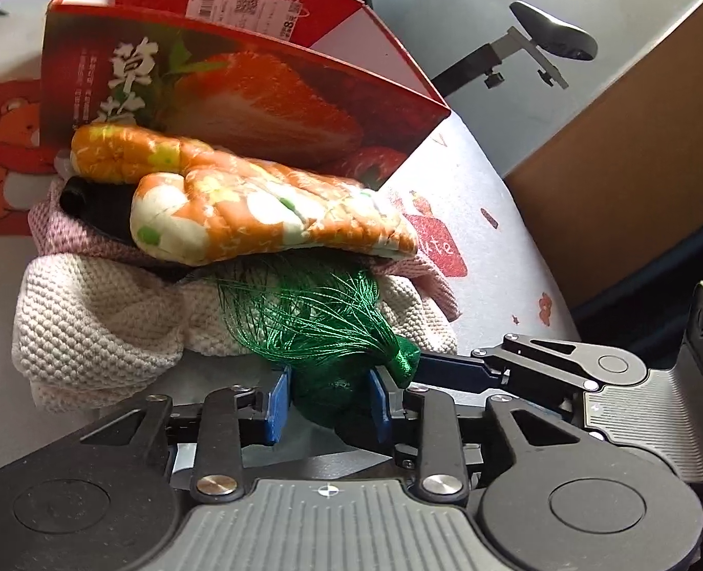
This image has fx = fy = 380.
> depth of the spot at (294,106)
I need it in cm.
24.6 centimeters.
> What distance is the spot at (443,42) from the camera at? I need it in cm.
106.4 centimeters.
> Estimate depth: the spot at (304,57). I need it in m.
0.212 meters.
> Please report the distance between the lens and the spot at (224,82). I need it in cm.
20.9 centimeters.
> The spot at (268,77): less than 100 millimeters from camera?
No.
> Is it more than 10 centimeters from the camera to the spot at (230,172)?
Yes.
